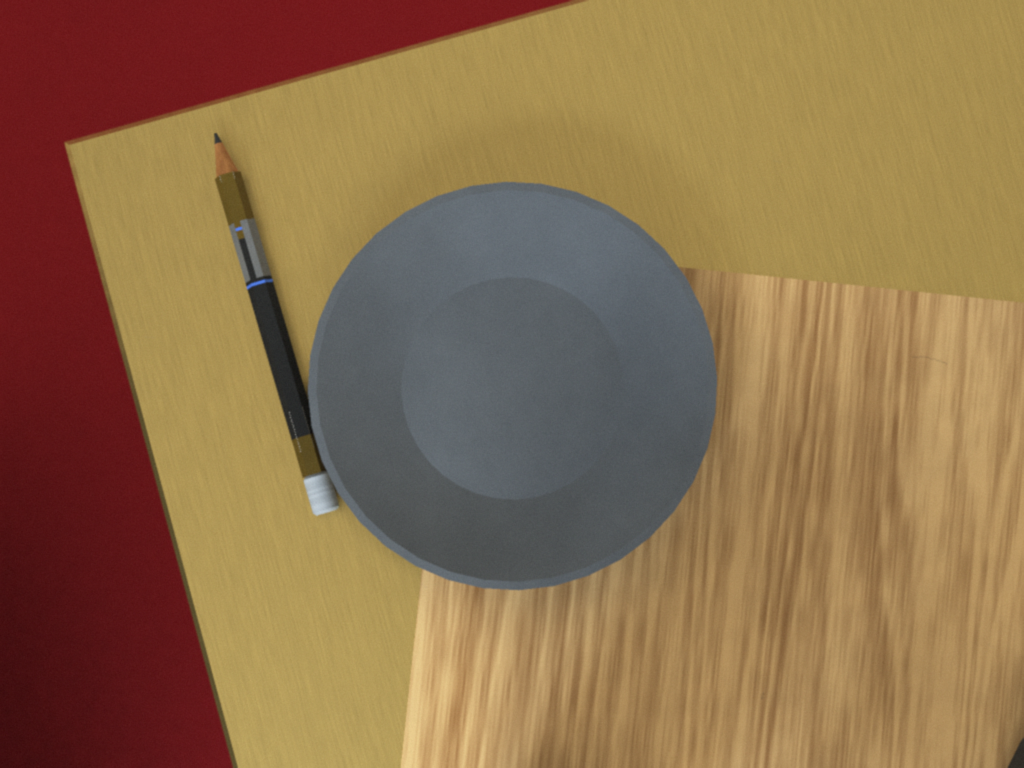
### Taking 200 centimeters as the threshold, is point (672,202) beyond it from the camera? Answer yes or no.
no

### I want to know how far point (850,48) is from the camera.
76.1 centimeters

### For the log: distance between the pencil seen at (273,330) and the plate seen at (512,386)?
8.9 centimeters

### How far is point (769,521) located from point (850,48)?
17.6 centimeters

### At what distance from the camera does the plate seen at (512,386) appear?
74.9 centimeters

### From where this photo was taken, how far away is the pencil seen at (273,330)?
74.6 centimeters

### Please tell me the depth of point (579,577) as seen from the camera.
72.6 centimeters

### Tell me the distance between point (241,759) and point (413,301).
17.7 centimeters

